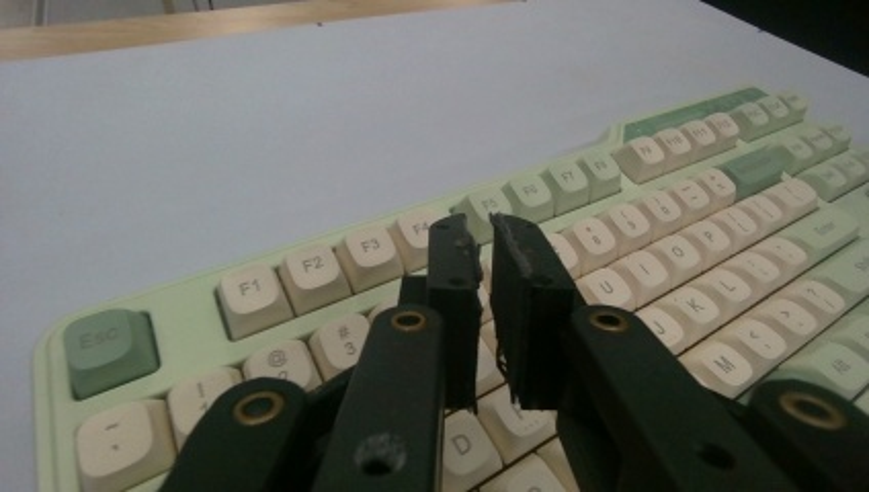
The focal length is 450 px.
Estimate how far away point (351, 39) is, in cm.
32.5
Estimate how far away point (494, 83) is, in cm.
30.3
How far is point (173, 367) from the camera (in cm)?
11.9
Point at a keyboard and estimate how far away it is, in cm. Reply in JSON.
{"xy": [697, 212], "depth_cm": 18.0}
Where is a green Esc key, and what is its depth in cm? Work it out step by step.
Pixel: (109, 345)
Edge pixels: (97, 315), (119, 383)
Apparent size = √((119 - 97)² + (383 - 315)²) = 71 px
Real size ≈ 1.8 cm
Distance = focal length × real size / apparent size = 450 × 1.8 / 71 = 11.4 cm
